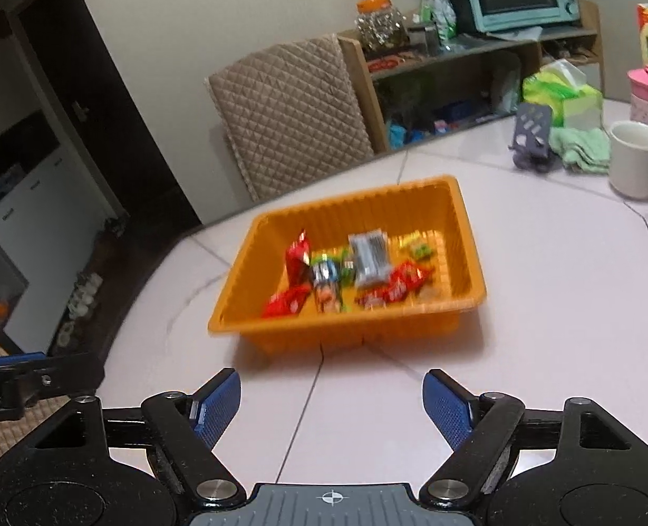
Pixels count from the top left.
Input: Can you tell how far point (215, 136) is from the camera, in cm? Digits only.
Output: 143.9
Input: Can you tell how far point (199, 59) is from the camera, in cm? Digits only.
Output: 124.2
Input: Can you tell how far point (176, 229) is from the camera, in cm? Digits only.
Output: 254.5
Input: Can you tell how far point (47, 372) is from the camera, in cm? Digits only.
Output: 15.0
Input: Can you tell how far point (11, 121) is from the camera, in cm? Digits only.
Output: 197.8
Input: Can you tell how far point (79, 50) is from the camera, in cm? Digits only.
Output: 225.6
